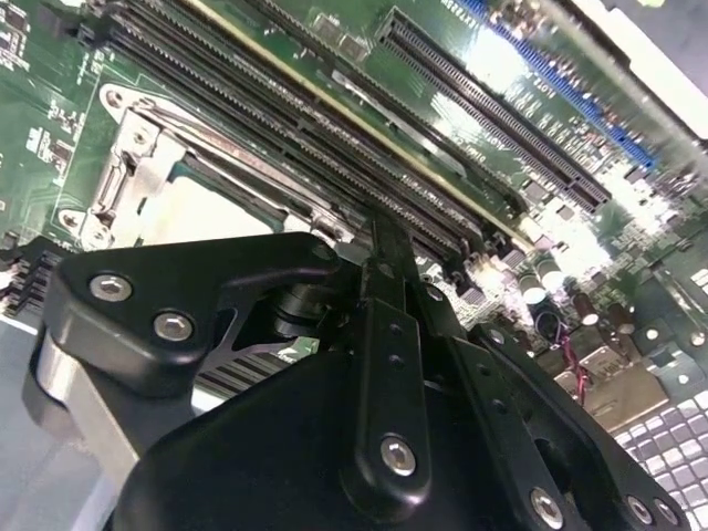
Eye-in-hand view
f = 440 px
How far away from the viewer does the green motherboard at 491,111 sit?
Around 13.4 centimetres.

